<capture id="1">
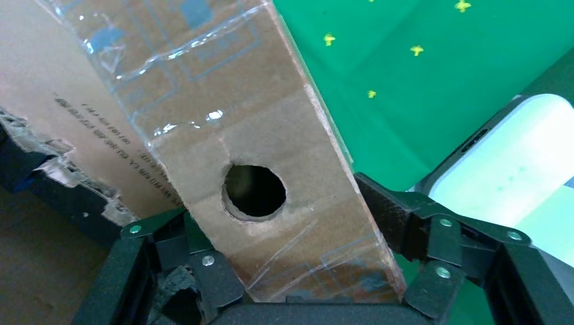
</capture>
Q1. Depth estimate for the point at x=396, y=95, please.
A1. That's 33.0 cm.

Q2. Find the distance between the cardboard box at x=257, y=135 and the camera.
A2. Estimated at 8.6 cm.

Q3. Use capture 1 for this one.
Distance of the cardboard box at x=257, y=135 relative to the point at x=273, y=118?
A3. Somewhere around 0.7 cm.

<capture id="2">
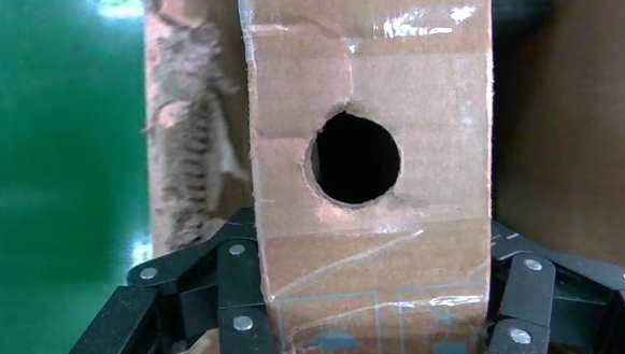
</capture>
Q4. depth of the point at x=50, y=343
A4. 47.8 cm or so.

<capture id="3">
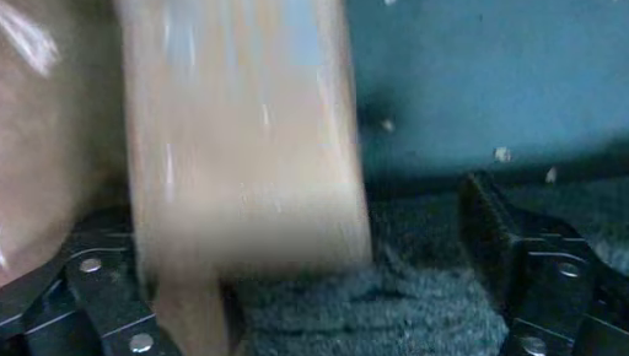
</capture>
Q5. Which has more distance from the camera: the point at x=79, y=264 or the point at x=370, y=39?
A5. The point at x=370, y=39 is deeper.

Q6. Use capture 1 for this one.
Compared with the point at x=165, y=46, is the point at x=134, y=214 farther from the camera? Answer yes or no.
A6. Yes

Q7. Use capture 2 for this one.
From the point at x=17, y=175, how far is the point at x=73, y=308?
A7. I get 14.3 cm.

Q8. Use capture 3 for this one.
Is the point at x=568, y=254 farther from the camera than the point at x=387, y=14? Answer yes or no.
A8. No

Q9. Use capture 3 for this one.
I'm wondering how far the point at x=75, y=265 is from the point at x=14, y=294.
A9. I get 1.3 cm.

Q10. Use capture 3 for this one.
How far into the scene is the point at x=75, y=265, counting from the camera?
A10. Estimated at 11.2 cm.

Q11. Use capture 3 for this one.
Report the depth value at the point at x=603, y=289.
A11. Depth: 11.4 cm.

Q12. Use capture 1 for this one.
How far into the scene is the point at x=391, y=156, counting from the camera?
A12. It's 35.1 cm away.

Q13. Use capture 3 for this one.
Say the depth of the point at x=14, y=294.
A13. Its depth is about 10.4 cm.

